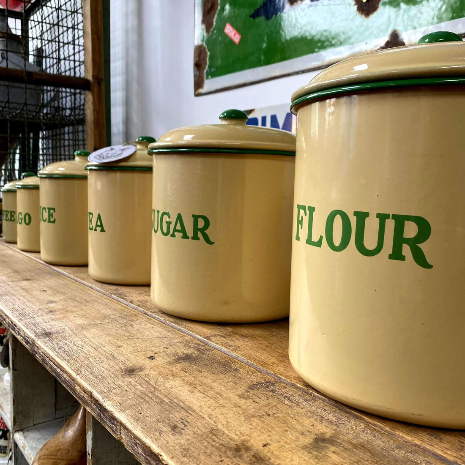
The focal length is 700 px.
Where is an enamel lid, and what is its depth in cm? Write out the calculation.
Position in the image: (227, 138)
Edges: (149, 146), (294, 138)
Span in the image = sqrt((294 - 149)^2 + (146 - 138)^2) = 145 px
True span: about 15.4 cm
Distance = focal length * true span / span in the image = 700 * 15.4 / 145 = 74.3 cm
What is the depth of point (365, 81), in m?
0.56
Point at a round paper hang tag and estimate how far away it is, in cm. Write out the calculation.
Position in the image: (111, 153)
Edges: (88, 158), (136, 149)
Span in the image = sqrt((136 - 88)^2 + (158 - 149)^2) = 49 px
True span: about 6.5 cm
Distance = focal length * true span / span in the image = 700 * 6.5 / 49 = 92.9 cm
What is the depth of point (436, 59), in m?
0.54
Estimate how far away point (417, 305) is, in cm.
55.5
